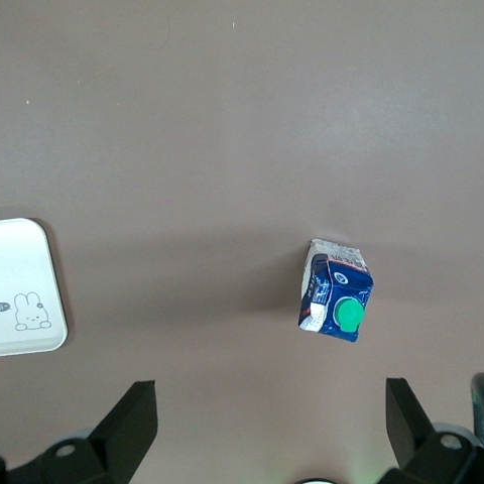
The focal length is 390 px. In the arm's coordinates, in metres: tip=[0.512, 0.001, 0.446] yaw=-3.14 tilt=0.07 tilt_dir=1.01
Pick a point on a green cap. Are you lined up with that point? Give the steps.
Green cap: pixel (349, 310)
Where the gripper would land: (297, 232)
Gap right in the image ≈ 0.060 m
Gap up in the image ≈ -0.055 m
Image right, in the arm's axes = (cos(yaw), sin(yaw)) = (cos(-3.14), sin(-3.14)) = (-1.000, -0.002)
Image up, in the arm's axes = (-sin(yaw), cos(yaw)) = (0.002, -1.000)
Move = gap right × image right + gap up × image up = 0.060 × (-1.000, -0.002) + (-0.055) × (0.002, -1.000) = (-0.060, 0.055) m
Target = tip + move = (0.512, 0.001) + (-0.060, 0.055) = (0.452, 0.056) m
Distance to move = √((-0.060)² + 0.055²) = 0.081 m
Lined up (within 0.02 m)? 0.081 ≥ 0.02, so no
